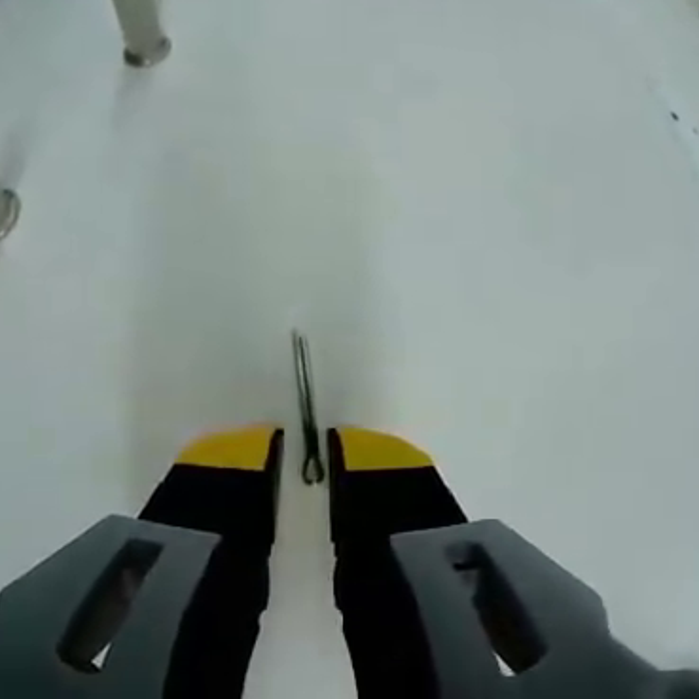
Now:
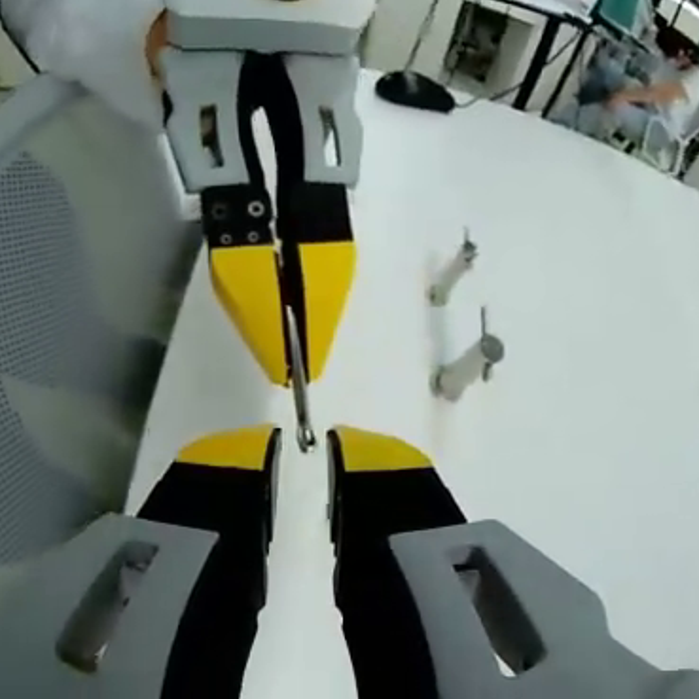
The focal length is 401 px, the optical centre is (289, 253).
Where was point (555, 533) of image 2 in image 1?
[394, 243]
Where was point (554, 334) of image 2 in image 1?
out of view
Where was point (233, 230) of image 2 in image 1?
moved
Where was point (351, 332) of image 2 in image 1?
[60, 47]
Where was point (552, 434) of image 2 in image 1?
[353, 92]
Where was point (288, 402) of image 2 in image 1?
out of view
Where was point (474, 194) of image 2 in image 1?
out of view
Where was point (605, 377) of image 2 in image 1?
[458, 39]
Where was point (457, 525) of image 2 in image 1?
on the gripper
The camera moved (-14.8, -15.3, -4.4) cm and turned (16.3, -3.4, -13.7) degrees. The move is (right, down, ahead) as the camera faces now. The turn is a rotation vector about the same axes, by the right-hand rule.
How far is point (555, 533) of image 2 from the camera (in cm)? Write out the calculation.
Same point in image 1: (394, 243)
Lens distortion: too large to triangulate
Depth ≈ 18.7 cm
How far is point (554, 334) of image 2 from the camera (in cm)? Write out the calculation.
Same point in image 1: out of view, so can't triangulate
Depth ≈ 29.2 cm
